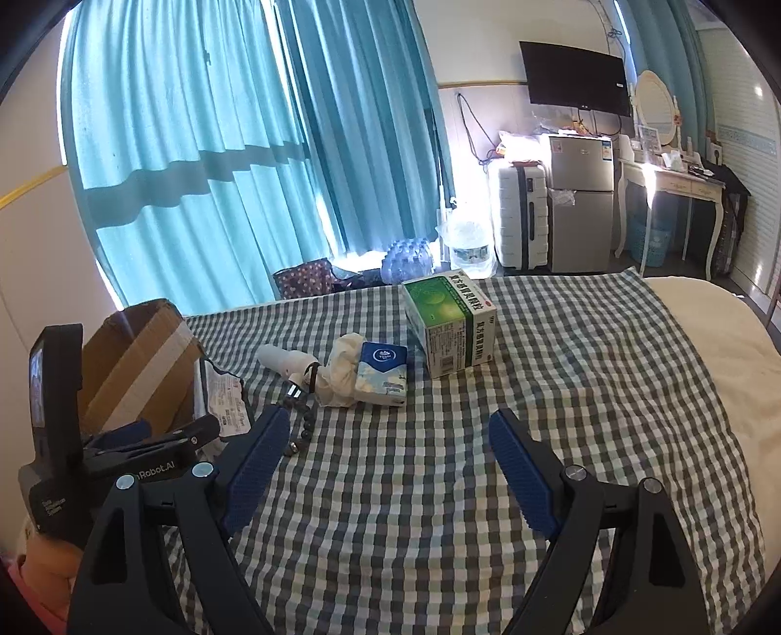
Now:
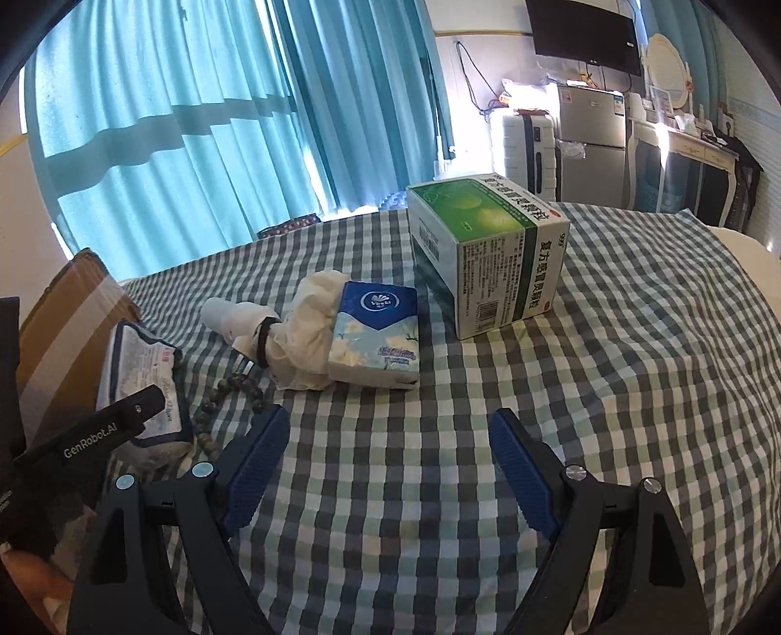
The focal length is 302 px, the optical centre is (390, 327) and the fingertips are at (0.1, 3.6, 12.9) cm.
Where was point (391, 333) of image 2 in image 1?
[390, 374]
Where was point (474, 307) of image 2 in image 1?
[438, 360]
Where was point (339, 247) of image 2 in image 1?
[356, 313]
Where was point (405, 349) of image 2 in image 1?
[398, 383]
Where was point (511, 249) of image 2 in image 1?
[457, 328]
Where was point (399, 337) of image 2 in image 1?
[395, 377]
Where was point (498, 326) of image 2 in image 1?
[456, 370]
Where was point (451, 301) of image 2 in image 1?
[426, 356]
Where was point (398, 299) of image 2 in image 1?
[395, 354]
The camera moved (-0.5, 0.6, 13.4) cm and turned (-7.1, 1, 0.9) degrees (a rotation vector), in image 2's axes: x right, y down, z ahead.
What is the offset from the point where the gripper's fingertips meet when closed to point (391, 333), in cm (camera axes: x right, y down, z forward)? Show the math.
Same point in image 1: (390, 374)
Lens distortion: small
With the camera's turn undone = (390, 374) rotated by (7.1, -1, -0.9) degrees = (385, 336)
Parallax in x = 385 − 391 = -6 px, too small to triangulate
Depth by eye ≈ 17.6 cm
Right of the camera = (x − centre x) × depth ÷ focal length = (391 − 390) × 17.6 ÷ 302 = 0.1 cm
Down from the camera = (y − centre y) × depth ÷ focal length = (333 − 327) × 17.6 ÷ 302 = 0.3 cm
From the fingertips = (right, down, depth) − fingertips = (0.1, 0.3, 17.6) − (0.1, 3.6, 12.9) = (0.0, -3.3, 4.7) cm
Between the fingers? no
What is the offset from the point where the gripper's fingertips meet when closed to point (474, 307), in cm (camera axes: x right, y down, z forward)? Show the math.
Same point in image 1: (438, 360)
Lens distortion: small
With the camera's turn undone = (438, 360) rotated by (7.1, -1, -0.9) degrees = (433, 322)
Parallax in x = 433 − 474 = -41 px
Pixels from centre = 433 − 390 = 43 px
Depth = (focal length × move right − pixels from centre × move ahead) ÷ parallax = (302 × (-0.5) − 43 × 13.4) ÷ (-41) = (-151 − 576.2) ÷ (-41) = -727.2 ÷ (-41) = 17.7 cm
Right of the camera ≈ 5.1 cm
Down from the camera ≈ -1.2 cm
From the fingertips = (right, down, depth) − fingertips = (5.1, -1.2, 17.7) − (0.1, 3.6, 12.9) = (5.0, -4.8, 4.8) cm
Between the fingers? no
